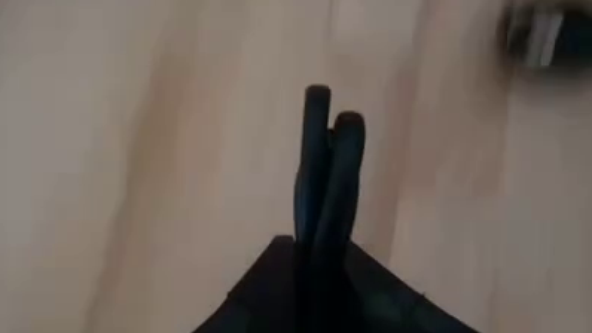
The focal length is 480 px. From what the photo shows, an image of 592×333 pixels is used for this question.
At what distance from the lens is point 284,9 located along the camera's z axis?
0.27 metres

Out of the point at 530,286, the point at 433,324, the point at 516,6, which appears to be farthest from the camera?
the point at 516,6

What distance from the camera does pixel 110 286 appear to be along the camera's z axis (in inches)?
9.26

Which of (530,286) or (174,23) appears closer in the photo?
(530,286)

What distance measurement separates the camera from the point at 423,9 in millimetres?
269

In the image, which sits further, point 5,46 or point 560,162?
point 5,46

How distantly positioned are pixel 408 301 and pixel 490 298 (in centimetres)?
17.5

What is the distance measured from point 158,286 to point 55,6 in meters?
0.18

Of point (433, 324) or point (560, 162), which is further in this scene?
point (560, 162)

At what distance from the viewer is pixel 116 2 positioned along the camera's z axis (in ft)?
0.91

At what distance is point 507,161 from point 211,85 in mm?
158

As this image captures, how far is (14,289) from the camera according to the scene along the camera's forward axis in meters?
0.24

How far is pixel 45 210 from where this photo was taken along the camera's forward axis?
246 mm

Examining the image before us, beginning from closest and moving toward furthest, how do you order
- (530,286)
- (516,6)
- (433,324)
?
(433,324) → (530,286) → (516,6)

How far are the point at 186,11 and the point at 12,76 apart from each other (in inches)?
4.19

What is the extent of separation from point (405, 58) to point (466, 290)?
0.12 meters

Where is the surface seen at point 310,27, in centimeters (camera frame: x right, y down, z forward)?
(0.7, -7.6, 26.9)

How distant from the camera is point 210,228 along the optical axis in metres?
0.24

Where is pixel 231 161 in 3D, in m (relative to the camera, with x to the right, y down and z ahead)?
(-0.034, -0.003, 0.250)

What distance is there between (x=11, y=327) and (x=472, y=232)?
0.23 metres

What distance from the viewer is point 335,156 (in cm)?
8.4

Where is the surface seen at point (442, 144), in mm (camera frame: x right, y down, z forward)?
(74, -11, 249)

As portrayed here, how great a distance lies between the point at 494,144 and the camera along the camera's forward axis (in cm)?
24.8
